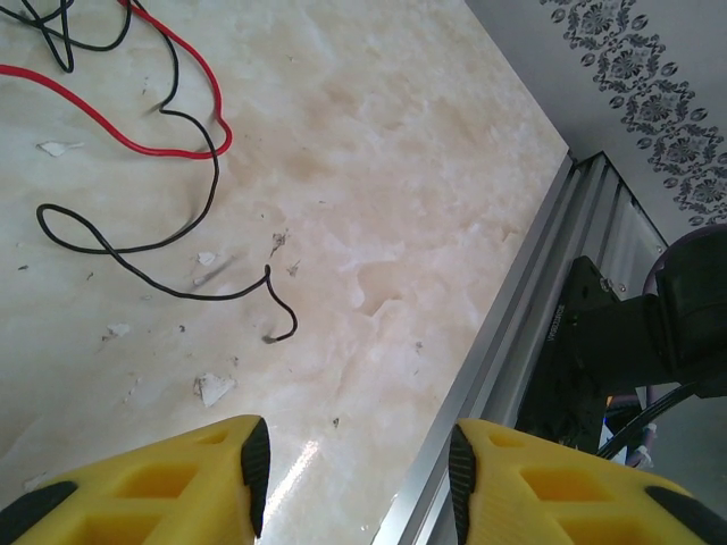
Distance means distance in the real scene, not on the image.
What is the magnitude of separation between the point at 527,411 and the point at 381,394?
11.8cm

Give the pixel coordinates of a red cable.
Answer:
(225, 147)

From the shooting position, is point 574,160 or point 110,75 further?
point 574,160

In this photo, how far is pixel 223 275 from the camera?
0.201 meters

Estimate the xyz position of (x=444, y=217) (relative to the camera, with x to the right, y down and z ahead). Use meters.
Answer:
(0.062, -0.041, 0.314)

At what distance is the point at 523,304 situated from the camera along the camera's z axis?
34.2 centimetres

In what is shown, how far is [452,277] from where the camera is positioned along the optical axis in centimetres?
29.6

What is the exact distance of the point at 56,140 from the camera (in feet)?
0.585

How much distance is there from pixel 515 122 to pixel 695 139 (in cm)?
23.1

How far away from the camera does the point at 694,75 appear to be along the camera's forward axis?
18.18 inches

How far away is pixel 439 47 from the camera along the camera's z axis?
15.51 inches

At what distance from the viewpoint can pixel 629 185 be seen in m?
0.553

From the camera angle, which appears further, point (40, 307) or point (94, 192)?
point (94, 192)

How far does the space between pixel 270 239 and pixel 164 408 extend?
0.304 feet

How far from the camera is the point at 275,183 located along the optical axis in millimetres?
236

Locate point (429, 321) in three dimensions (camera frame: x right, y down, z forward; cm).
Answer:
(4.5, 2.7, 27.0)

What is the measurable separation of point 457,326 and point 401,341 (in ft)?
0.165

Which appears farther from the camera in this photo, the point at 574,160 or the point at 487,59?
the point at 574,160

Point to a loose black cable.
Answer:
(182,294)
